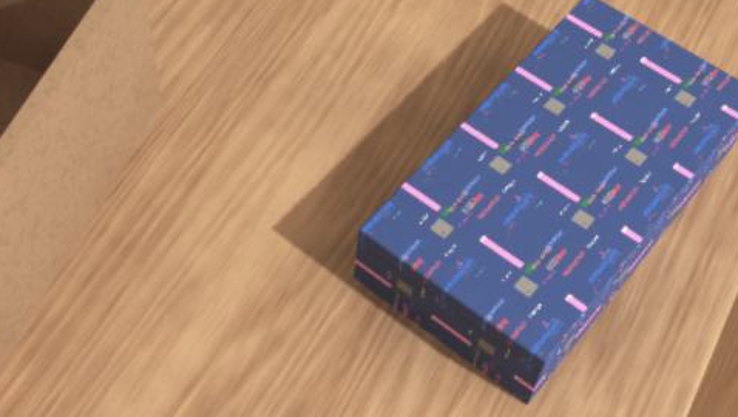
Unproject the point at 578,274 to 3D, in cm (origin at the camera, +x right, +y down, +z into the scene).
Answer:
(10.5, 3.3, 60.4)

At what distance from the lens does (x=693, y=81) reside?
67.6 cm

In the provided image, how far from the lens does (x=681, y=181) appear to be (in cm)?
63.8

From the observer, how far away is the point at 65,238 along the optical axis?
639 mm

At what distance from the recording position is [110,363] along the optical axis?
0.62 meters

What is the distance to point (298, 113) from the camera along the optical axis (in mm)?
714

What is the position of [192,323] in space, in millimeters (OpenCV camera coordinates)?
(-95, 62, 634)

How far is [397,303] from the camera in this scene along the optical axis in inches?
25.16

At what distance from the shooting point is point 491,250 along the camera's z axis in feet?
2.00

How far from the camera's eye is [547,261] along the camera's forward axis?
60.7 centimetres

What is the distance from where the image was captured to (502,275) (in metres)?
0.60
